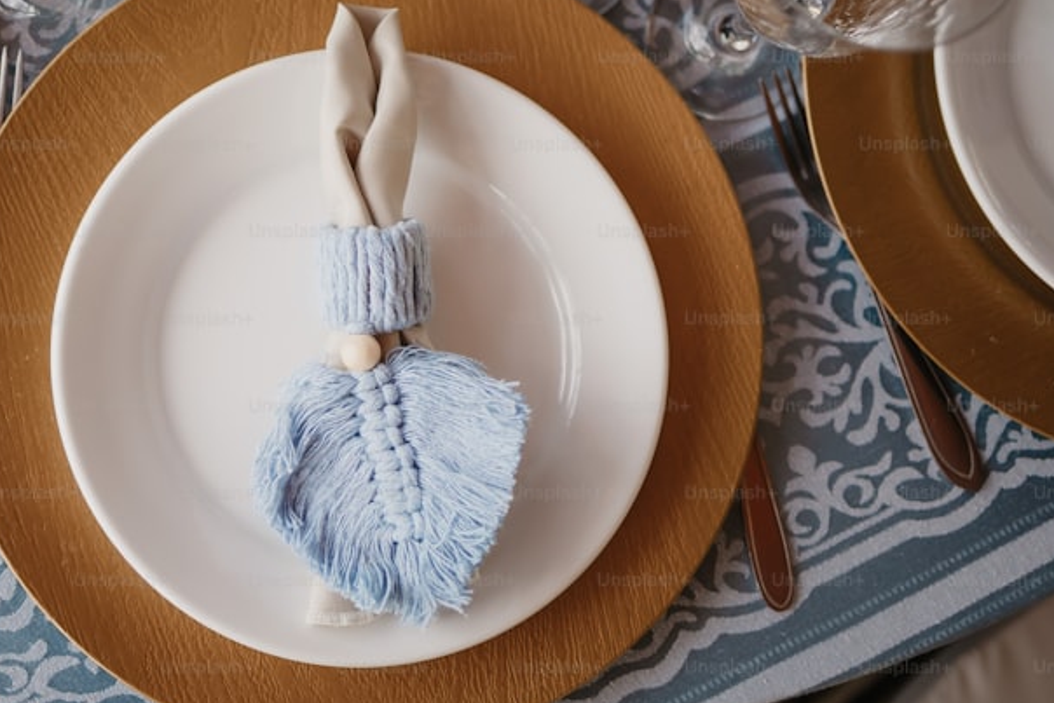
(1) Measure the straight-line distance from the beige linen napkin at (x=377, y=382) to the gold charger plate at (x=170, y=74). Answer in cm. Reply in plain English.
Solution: The beige linen napkin at (x=377, y=382) and the gold charger plate at (x=170, y=74) sit about 15.8cm from each other.
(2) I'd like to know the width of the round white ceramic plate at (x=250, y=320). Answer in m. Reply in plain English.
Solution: The real width of the round white ceramic plate at (x=250, y=320) is roughly 0.245m.
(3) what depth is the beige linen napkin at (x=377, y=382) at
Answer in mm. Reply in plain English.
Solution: The beige linen napkin at (x=377, y=382) appears at a camera distance of 505mm.
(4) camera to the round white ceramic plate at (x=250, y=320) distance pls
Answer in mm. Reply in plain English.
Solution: The distance between the lens and the round white ceramic plate at (x=250, y=320) is 546mm.
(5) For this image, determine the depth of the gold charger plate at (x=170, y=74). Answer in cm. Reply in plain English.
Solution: In camera coordinates, the gold charger plate at (x=170, y=74) has a depth of 55.7cm.
